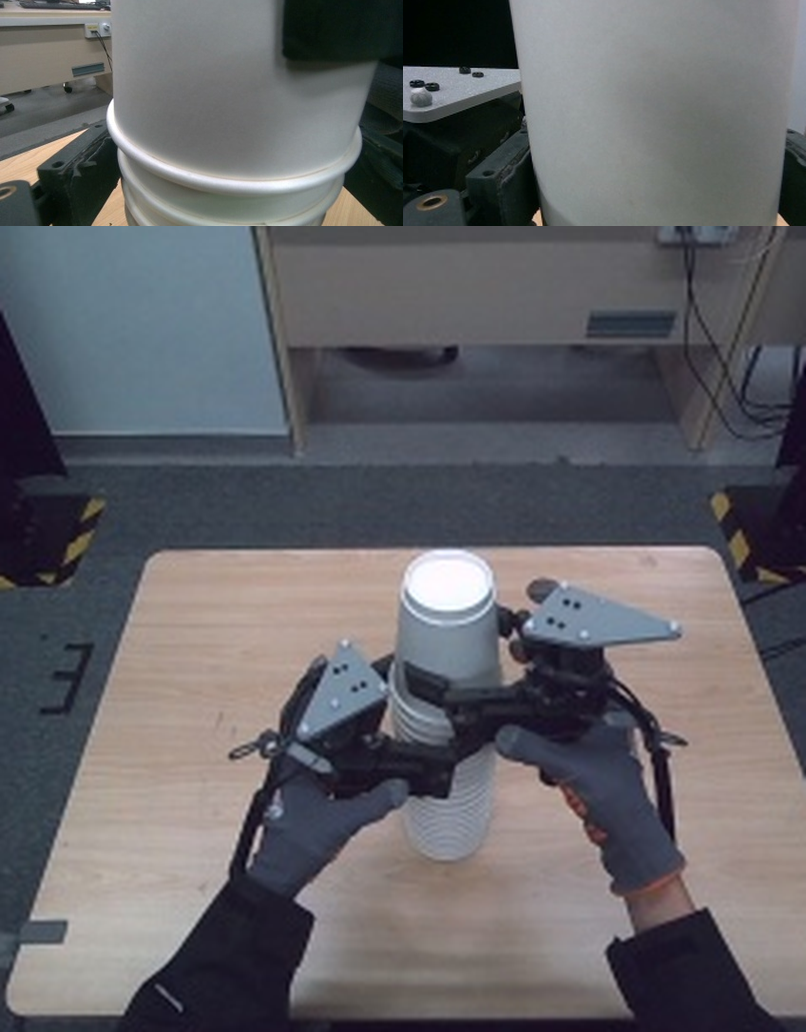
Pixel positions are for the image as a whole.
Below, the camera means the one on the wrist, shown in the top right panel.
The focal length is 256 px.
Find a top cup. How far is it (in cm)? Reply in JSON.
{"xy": [653, 96], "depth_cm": 5.1}
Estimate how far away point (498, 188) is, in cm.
6.2
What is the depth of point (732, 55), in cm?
5.0
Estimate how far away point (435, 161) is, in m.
0.107
